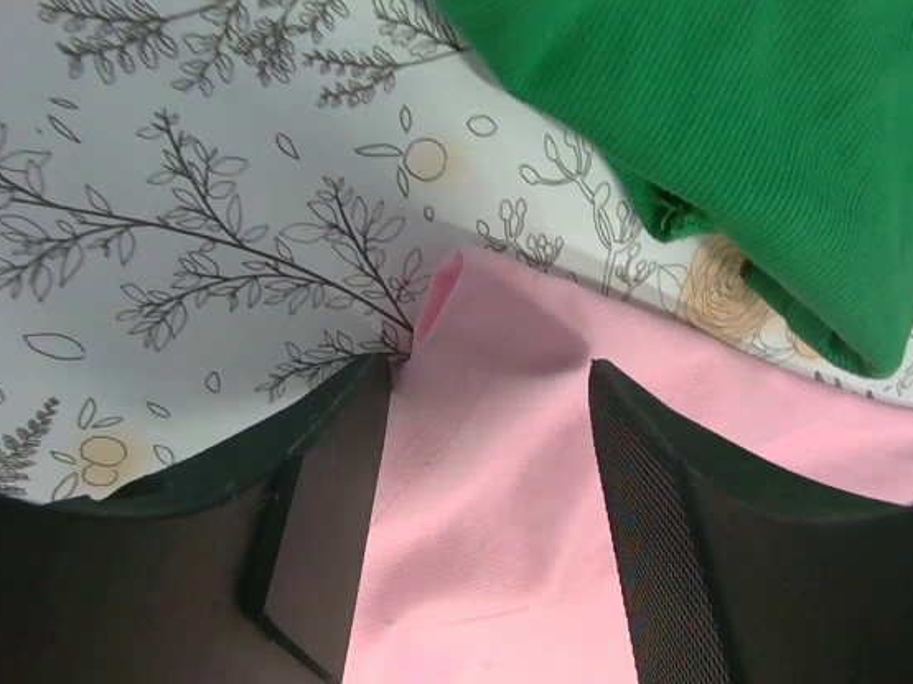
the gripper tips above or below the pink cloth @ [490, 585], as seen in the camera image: above
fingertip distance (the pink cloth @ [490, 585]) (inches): 2.8
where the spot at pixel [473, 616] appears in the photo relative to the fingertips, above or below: below
